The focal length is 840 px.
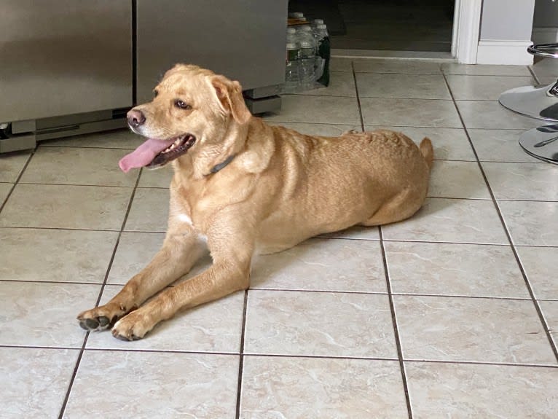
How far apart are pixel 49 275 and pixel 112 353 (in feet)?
1.58

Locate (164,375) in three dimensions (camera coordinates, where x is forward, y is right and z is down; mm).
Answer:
(2133, -290, 422)

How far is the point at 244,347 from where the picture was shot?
226 cm

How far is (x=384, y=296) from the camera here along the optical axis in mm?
2529

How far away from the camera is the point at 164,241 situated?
263 cm

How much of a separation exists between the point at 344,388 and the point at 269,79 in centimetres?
209

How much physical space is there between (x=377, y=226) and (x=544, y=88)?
5.78 ft

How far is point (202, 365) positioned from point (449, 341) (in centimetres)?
69

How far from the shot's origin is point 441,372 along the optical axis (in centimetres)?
218

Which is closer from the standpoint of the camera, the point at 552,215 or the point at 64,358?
the point at 64,358

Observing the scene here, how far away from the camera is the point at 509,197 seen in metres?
3.21

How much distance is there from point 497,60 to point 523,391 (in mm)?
3031

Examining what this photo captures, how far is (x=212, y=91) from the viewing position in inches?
95.4

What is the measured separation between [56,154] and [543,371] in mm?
2145

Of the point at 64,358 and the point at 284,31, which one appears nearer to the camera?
the point at 64,358

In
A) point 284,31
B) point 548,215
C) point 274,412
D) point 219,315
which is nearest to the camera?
point 274,412

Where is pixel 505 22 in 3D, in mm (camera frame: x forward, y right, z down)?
(4691, 1268, -1046)

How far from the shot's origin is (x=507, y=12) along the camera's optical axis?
4.67m

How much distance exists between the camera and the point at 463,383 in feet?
7.02

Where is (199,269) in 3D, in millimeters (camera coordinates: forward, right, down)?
(2664, -251, 192)

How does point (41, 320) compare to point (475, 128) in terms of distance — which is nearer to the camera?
point (41, 320)

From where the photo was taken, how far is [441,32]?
5410 mm

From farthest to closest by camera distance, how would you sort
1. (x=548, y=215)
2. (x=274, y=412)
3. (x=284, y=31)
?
(x=284, y=31)
(x=548, y=215)
(x=274, y=412)
